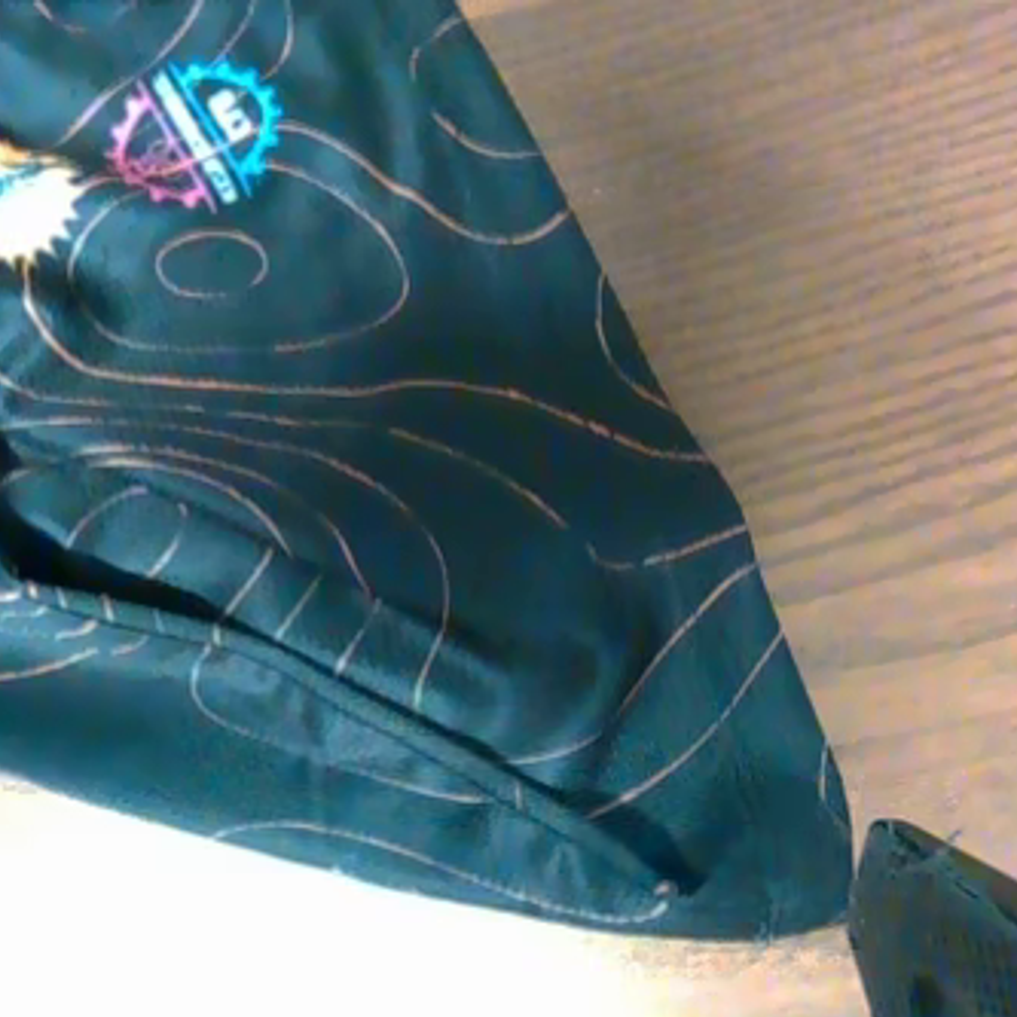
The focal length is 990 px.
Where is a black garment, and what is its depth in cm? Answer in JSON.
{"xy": [270, 554], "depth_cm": 21.6}
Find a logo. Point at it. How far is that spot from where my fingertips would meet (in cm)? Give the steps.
Where the fingertips would meet: at (364, 909), depth ≈ 9.5 cm
Logo: at (196, 132), depth ≈ 23.0 cm
Ahead = object depth − fingertip depth = 23.0 − 9.5 = 13.5 cm
Right of the fingertips ≈ -3.9 cm
Down from the fingertips ≈ -13.1 cm
Distance = √(ahead² + right² + down²) = √(13.5² + (-3.9)² + (-13.1)²) = 19.2 cm
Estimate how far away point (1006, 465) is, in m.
0.209
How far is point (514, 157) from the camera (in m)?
0.225
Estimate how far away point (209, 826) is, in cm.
21.1
